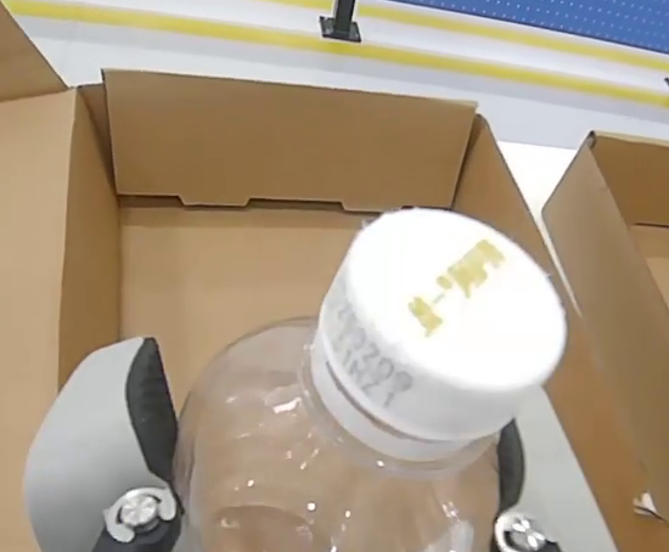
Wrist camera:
The photo places the bottle near column 337, row 528 at a depth of 93 millimetres.
The depth at pixel column 282, row 503 is 94 millimetres.
Pixel column 169, row 533 sits 86 millimetres from the camera.
Pixel column 310, row 478 is at a depth of 94 millimetres.
Between pixel column 76, row 141 and pixel column 176, row 195, the one lying at greater depth is pixel column 176, row 195.
The actual distance between the bottle near column 337, row 528 and pixel column 176, row 195 is close to 279 millimetres.
The distance between the lens and pixel column 236, row 490 is 96 millimetres.
